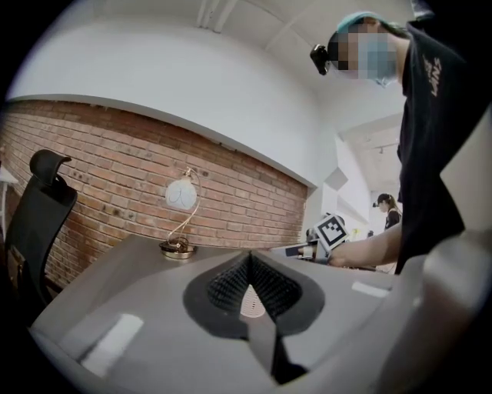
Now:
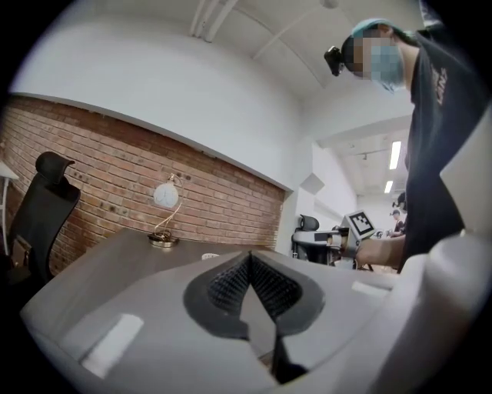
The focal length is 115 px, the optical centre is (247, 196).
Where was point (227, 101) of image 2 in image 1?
[245, 89]
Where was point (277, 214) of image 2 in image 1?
[301, 213]
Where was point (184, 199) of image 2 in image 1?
[201, 199]
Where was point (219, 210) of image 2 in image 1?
[241, 210]
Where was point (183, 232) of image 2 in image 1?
[201, 237]
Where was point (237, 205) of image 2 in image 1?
[261, 204]
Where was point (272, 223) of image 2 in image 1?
[296, 223]
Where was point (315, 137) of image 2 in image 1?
[336, 129]
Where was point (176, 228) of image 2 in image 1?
[192, 232]
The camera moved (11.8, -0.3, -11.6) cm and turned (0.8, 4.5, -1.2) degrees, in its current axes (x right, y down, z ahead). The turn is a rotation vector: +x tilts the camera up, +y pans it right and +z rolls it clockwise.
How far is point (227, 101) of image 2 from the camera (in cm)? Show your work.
Same point in image 1: (245, 89)
Lens distortion: too large to triangulate
Depth by eye ≈ 83.7 cm
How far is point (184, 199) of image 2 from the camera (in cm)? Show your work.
Same point in image 1: (201, 199)
Lens distortion: too large to triangulate
Depth by eye ≈ 77.1 cm
